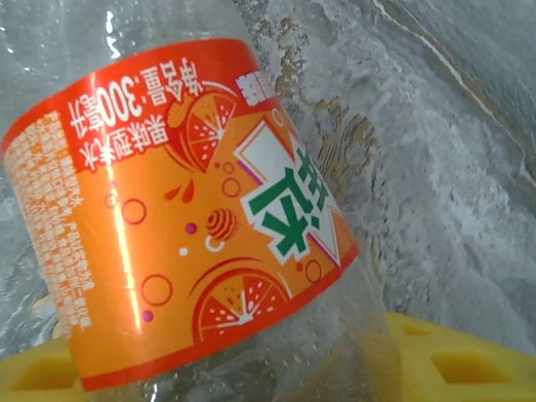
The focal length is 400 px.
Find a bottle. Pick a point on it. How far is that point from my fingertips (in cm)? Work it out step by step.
Where the fingertips would meet: pixel (260, 333), depth ≈ 9.3 cm
Bottle: pixel (183, 224), depth ≈ 5.7 cm
Ahead = object depth - fingertip depth = 5.7 - 9.3 = -3.6 cm
Right of the fingertips ≈ -1.1 cm
Down from the fingertips ≈ -2.9 cm
Distance = sqrt(ahead^2 + right^2 + down^2) = sqrt((-3.6)^2 + (-1.1)^2 + (-2.9)^2) = 4.8 cm
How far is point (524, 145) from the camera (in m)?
0.12
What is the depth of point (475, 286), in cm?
11.3
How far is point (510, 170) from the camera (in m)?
0.12
